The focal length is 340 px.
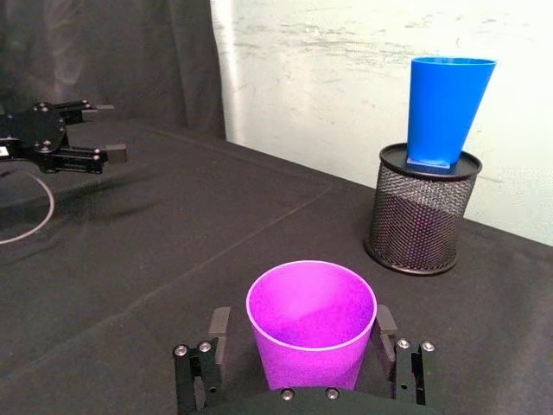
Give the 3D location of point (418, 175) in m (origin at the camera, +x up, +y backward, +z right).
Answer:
(0.026, -0.268, 0.113)

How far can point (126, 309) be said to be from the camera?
0.898ft

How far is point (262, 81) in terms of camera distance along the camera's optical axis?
928 mm

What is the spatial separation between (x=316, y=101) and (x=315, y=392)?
787 mm

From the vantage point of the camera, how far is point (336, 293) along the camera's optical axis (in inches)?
6.65

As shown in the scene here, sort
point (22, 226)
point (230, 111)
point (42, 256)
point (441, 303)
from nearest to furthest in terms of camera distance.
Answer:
point (441, 303), point (42, 256), point (22, 226), point (230, 111)

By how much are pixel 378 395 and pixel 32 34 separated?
835 mm

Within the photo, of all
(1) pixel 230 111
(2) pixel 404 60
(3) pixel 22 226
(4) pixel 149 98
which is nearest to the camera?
(3) pixel 22 226

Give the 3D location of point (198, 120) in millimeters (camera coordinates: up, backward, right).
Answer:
(239, -929, -213)

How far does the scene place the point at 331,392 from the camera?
4.00 inches

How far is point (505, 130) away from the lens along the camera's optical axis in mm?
558

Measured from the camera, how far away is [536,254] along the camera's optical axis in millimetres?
331

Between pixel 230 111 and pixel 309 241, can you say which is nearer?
pixel 309 241

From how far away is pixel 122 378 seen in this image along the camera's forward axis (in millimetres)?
219

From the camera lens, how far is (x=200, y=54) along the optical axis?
0.877 m

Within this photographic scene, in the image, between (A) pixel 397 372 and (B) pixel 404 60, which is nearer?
(A) pixel 397 372

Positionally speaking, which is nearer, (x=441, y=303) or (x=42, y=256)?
(x=441, y=303)

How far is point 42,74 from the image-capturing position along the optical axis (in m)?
0.690

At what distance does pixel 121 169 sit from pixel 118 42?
1.230 ft

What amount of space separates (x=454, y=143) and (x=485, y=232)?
141 mm

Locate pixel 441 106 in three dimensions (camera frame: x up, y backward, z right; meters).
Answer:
(0.080, -0.266, 0.130)

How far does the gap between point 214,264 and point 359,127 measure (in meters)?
0.551

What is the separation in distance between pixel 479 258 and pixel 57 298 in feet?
1.260
